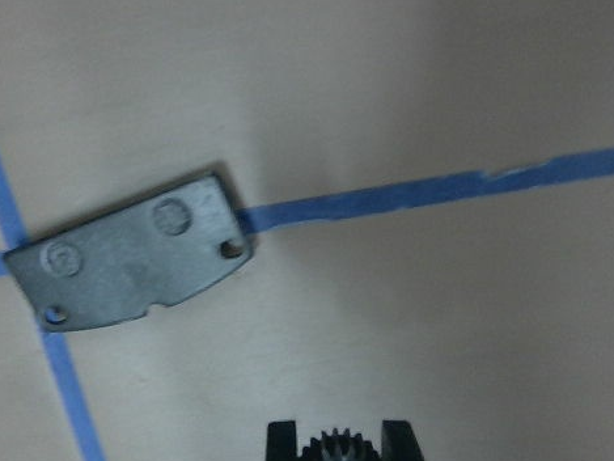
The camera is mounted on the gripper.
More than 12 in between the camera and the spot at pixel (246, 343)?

Nope

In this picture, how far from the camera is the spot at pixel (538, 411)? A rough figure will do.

24 cm

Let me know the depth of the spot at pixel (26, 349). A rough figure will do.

24 cm

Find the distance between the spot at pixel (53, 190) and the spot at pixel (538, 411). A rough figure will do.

20 cm

